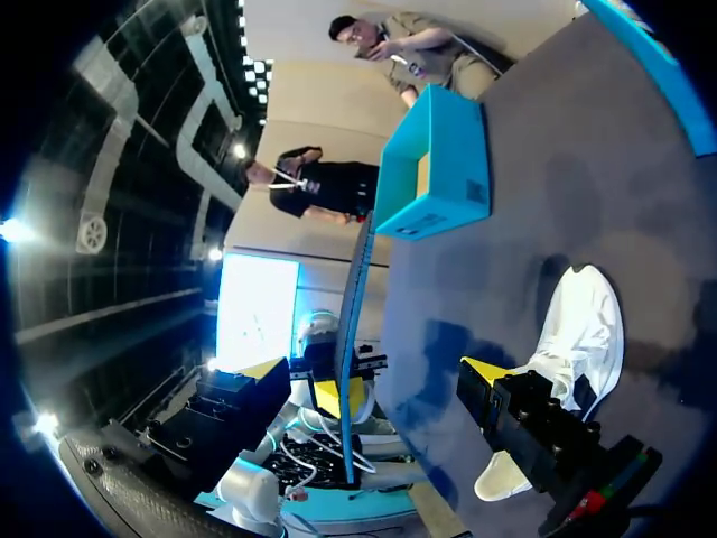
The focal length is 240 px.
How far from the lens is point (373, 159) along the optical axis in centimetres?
219.2

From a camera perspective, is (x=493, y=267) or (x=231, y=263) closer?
(x=493, y=267)

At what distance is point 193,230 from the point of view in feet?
11.881

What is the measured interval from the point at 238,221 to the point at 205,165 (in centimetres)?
324.4

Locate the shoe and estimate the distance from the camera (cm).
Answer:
(566, 348), 15.8 cm

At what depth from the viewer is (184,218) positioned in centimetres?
329.9

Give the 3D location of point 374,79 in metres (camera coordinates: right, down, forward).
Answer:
(0.001, -1.828, 1.633)

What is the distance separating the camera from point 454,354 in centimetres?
47.1

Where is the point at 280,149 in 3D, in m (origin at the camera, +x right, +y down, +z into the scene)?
(-0.934, -1.252, 1.974)

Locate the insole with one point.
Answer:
(580, 331)

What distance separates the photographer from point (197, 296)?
13.086 feet

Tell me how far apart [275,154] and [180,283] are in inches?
135.01

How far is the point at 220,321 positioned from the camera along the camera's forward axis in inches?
62.95

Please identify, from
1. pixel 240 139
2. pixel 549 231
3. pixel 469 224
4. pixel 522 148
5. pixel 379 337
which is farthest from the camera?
pixel 240 139

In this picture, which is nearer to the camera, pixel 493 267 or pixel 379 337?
pixel 493 267

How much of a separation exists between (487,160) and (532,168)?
0.131m

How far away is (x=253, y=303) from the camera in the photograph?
1701 millimetres

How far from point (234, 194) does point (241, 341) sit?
4368mm

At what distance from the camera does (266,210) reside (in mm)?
1856
